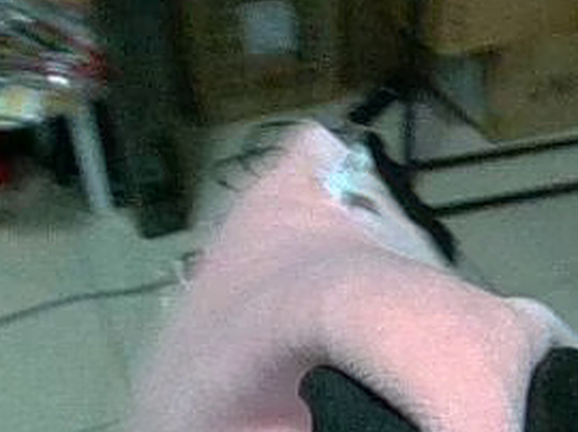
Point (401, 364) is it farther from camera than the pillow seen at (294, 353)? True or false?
False

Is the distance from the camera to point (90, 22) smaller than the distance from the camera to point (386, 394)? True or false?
False

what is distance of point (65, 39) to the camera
121.3 cm

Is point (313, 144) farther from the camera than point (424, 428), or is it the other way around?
Point (313, 144)

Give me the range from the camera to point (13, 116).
120.0 cm

